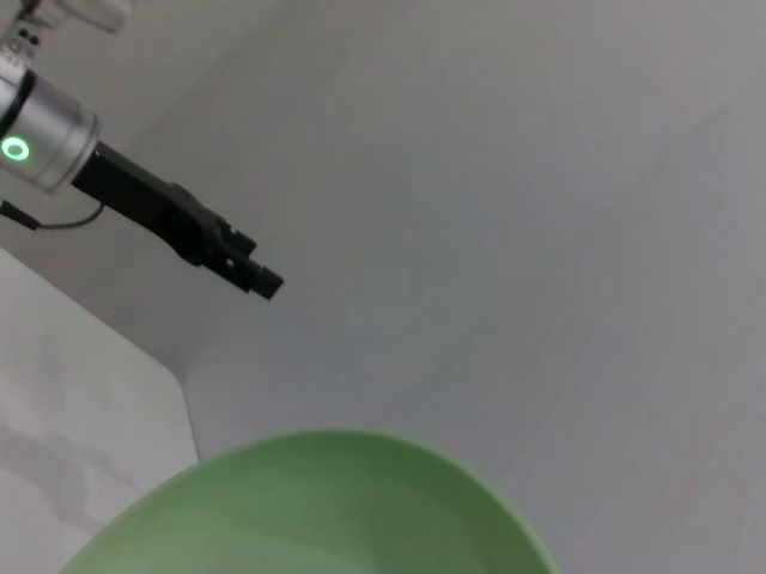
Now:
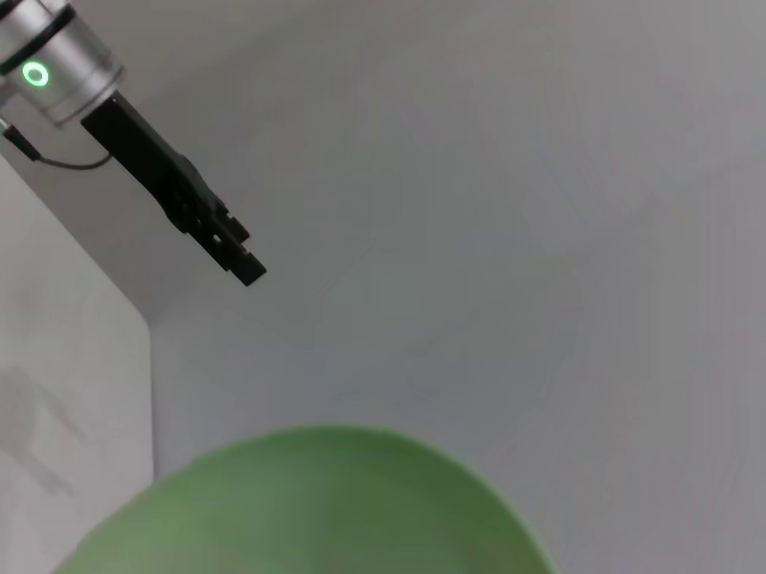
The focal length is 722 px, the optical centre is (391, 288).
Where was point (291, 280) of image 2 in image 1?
[311, 293]
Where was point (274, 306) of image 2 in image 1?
[299, 323]
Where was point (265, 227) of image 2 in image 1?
[275, 243]
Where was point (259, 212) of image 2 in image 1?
[266, 228]
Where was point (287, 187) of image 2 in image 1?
[290, 197]
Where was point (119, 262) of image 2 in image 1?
[136, 302]
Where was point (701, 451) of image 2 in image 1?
out of view
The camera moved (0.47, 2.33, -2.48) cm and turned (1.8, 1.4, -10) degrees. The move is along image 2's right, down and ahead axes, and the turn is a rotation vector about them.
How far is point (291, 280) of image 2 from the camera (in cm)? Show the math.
Same point in image 1: (311, 293)
Lens distortion: small
Corrected for the turn = (311, 293) rotated by (-1.8, -1.4, 10) degrees = (292, 300)
Shift in y = 300 - 280 = 20 px
Pixels from centre = 300 - 288 = 12 px
Depth = (focal length * move down - pixels from centre * move ahead) / shift = (722 * 2.33 - 12 * (-2.48)) / 20 = (1682.26 - (-29.76)) / 20 = 1712.02 / 20 = 85.6 cm
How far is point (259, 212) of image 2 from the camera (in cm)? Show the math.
Same point in image 1: (266, 228)
Lens distortion: small
Corrected for the turn = (266, 228) rotated by (-1.8, -1.4, 10) degrees = (259, 228)
Shift in y = 228 - 212 = 16 px
Pixels from centre = 228 - 288 = -60 px
Depth = (focal length * move down - pixels from centre * move ahead) / shift = (722 * 2.33 - (-60) * (-2.48)) / 16 = (1682.26 - 148.8) / 16 = 1533.46 / 16 = 95.8 cm
